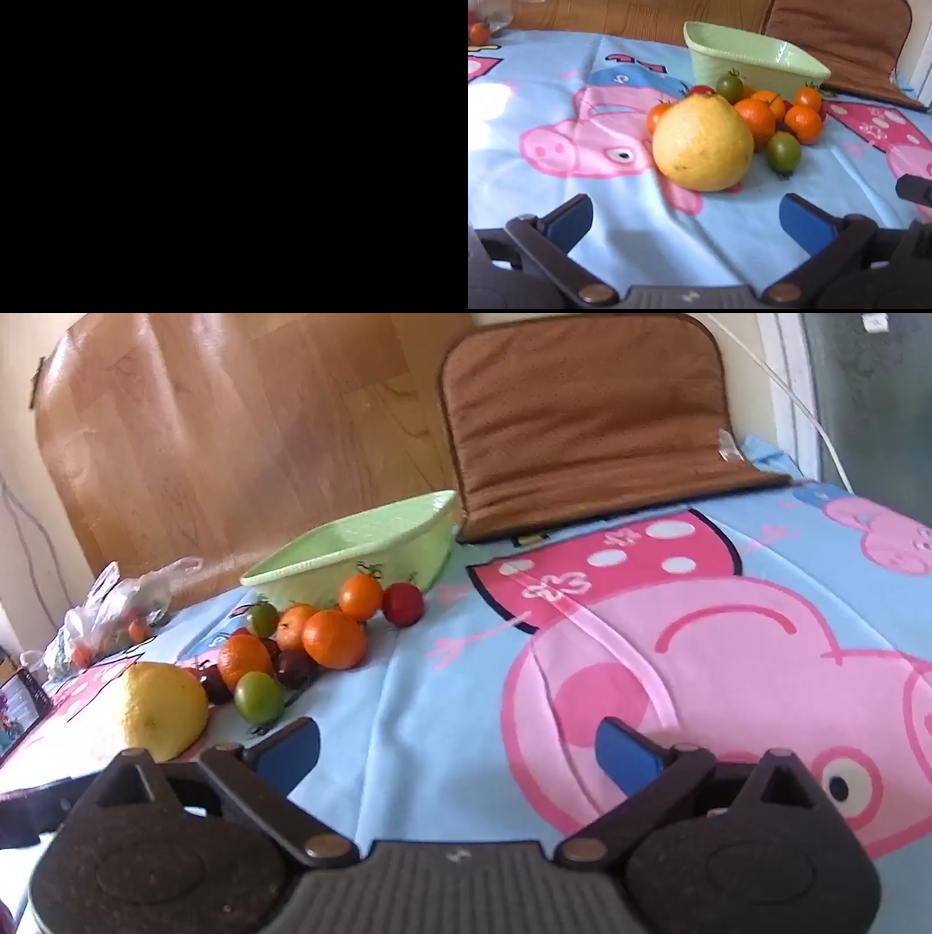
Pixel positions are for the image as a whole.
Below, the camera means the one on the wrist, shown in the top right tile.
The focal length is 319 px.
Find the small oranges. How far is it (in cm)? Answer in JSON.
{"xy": [756, 117], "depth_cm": 24.5}
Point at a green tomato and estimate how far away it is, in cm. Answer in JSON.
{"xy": [783, 152], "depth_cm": 23.2}
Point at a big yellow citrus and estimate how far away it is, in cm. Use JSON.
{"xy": [703, 143], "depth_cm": 18.1}
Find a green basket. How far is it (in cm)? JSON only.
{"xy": [751, 64], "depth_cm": 30.9}
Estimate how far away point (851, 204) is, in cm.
22.2
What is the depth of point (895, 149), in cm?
32.6
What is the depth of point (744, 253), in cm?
16.9
